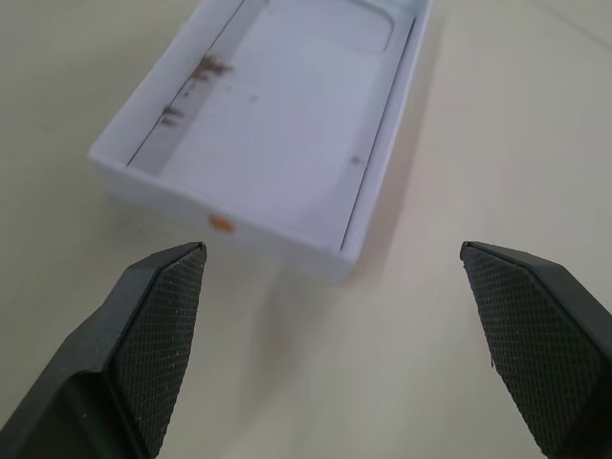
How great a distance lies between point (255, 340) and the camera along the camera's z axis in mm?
132

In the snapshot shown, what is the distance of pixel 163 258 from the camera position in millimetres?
81

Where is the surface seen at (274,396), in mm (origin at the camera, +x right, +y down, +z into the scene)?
(-9, 56, 126)

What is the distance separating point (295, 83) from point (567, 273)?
0.483 ft

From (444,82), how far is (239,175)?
0.440ft

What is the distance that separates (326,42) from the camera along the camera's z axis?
200 mm

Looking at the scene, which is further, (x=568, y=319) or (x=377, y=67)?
(x=377, y=67)

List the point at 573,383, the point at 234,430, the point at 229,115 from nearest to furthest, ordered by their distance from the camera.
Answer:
the point at 573,383
the point at 234,430
the point at 229,115

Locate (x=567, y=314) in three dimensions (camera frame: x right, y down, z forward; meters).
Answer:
(0.045, 0.014, 0.063)

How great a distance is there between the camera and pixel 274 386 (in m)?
0.127

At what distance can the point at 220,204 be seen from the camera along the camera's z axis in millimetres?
138

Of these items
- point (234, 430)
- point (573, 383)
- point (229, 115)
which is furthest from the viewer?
point (229, 115)

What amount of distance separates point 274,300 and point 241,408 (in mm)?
38

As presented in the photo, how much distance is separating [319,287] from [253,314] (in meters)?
0.027

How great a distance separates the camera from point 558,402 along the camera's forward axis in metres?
0.065

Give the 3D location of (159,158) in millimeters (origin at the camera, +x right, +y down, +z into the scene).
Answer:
(-58, -29, 153)

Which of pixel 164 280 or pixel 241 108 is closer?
pixel 164 280

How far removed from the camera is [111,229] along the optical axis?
0.445 ft

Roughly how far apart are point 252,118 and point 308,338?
0.098m

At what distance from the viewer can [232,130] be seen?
0.538 ft

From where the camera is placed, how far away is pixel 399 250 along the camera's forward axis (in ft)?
0.521

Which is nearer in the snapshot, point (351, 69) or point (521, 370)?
point (521, 370)
